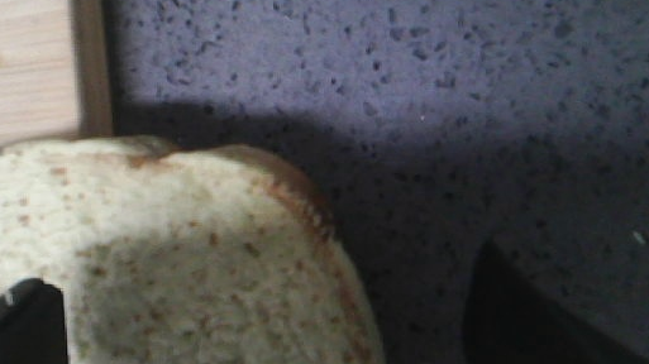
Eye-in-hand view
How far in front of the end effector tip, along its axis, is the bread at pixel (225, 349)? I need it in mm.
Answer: 7 millimeters forward.
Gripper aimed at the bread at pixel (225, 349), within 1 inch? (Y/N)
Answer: Y
